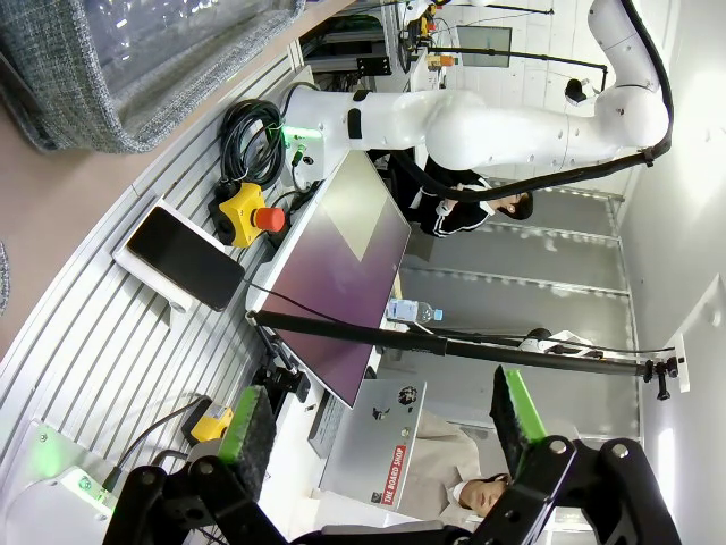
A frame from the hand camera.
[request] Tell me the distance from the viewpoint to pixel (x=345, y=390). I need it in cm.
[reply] about 86.4 cm
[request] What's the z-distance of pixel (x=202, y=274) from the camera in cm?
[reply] about 48.1 cm
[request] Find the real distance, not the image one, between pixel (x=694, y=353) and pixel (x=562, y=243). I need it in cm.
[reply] about 154.3 cm
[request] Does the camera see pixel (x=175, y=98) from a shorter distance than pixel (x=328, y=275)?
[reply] yes
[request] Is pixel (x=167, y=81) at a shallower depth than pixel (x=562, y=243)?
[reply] yes
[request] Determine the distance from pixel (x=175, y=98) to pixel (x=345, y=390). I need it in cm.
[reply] about 73.6 cm
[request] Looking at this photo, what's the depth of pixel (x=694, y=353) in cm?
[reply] about 189.8 cm
